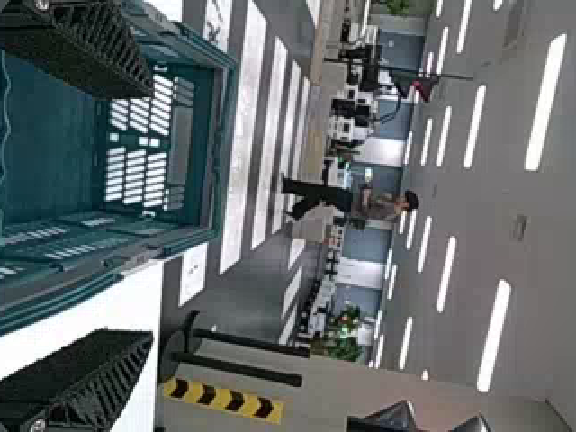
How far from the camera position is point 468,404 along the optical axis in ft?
8.952

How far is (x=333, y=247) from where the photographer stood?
14103 mm

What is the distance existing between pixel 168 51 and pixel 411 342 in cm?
870.6

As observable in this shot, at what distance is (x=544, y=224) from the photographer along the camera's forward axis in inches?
132.49

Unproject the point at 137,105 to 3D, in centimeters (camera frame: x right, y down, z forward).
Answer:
(-17.7, -13.1, 46.6)

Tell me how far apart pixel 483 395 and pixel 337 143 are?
7785 mm

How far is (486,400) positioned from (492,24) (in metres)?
5.615

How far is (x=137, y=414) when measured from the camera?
0.667 m

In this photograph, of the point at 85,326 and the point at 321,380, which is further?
the point at 321,380

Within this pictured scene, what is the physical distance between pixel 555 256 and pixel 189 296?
2.893 metres

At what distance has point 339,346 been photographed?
34.178ft

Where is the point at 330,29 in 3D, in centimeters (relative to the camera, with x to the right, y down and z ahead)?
(74.2, -325.4, 674.9)

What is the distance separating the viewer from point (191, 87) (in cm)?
44.5

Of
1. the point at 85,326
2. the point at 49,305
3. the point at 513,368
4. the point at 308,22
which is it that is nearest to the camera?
the point at 49,305

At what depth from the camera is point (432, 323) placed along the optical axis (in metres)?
6.733

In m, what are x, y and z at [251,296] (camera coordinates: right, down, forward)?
(-0.426, 0.938, 4.589)

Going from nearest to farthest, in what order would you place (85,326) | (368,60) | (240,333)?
1. (85,326)
2. (240,333)
3. (368,60)

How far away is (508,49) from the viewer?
4.868 m

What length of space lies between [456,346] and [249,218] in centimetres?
343.8

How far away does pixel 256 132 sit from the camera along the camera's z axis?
147.08 inches

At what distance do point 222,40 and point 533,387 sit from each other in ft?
11.739

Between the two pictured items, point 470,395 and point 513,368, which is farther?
point 513,368

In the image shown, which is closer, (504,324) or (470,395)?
(470,395)
